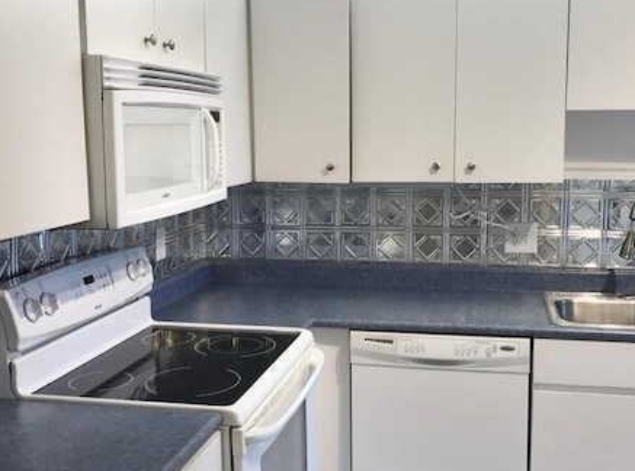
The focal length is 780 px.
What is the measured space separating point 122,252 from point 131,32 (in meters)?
0.71

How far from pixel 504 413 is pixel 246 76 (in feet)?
4.94

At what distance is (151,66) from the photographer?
6.48 ft

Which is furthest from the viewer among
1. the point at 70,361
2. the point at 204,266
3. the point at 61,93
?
the point at 204,266

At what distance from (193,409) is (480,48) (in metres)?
1.61

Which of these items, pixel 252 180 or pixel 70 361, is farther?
pixel 252 180

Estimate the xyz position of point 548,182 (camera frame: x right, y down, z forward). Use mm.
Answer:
(821, -188, 2730)

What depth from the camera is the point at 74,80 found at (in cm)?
174

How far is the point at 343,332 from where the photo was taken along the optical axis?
8.75 feet

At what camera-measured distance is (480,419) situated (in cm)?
257

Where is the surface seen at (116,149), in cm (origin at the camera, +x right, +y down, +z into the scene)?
(-46, -20, 179)

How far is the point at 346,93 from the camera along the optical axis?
9.18 ft

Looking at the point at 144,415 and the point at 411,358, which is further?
the point at 411,358

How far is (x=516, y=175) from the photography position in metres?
2.72

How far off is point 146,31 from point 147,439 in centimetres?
105

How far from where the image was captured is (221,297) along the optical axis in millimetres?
3013

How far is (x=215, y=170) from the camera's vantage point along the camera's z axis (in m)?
2.38

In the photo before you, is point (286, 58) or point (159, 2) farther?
point (286, 58)

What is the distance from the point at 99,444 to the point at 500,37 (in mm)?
1870

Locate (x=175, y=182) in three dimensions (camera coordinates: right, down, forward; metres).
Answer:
(-0.39, -0.15, 2.15)

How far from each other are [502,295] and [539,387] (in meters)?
0.51

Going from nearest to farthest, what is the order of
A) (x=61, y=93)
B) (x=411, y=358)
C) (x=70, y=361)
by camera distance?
(x=61, y=93), (x=70, y=361), (x=411, y=358)

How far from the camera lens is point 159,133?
2.03 meters
